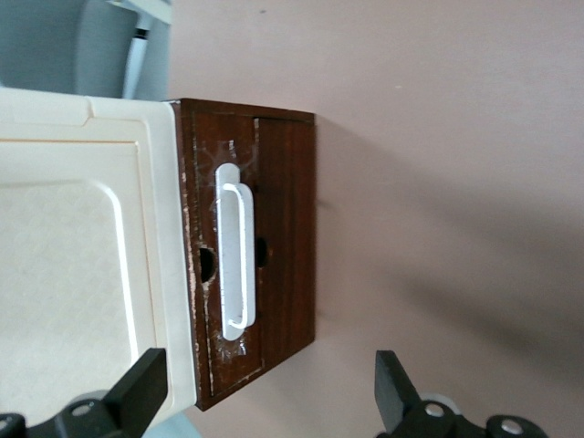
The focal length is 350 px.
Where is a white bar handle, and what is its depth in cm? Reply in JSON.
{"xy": [235, 264], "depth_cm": 40.9}
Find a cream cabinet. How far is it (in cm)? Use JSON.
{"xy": [82, 246], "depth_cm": 30.3}
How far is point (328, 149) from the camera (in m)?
0.48
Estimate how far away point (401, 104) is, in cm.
40.5
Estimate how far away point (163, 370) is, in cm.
14.1
